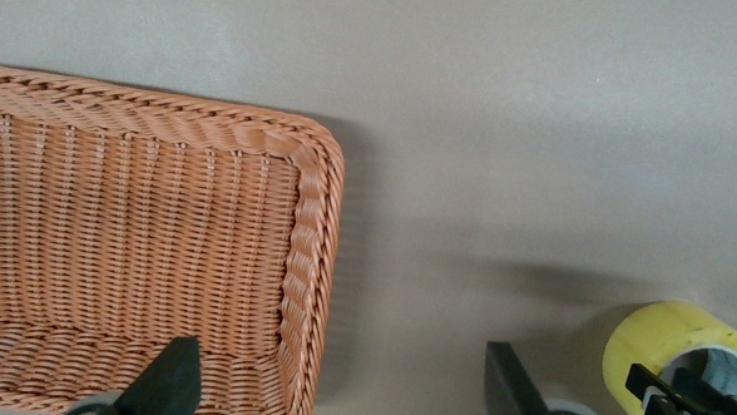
Where in the image do you see the tape, and how far from the camera (in m)? -> (671, 334), 0.37 metres
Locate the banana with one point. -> Not found
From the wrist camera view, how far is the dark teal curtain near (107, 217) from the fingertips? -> Dark teal curtain not visible
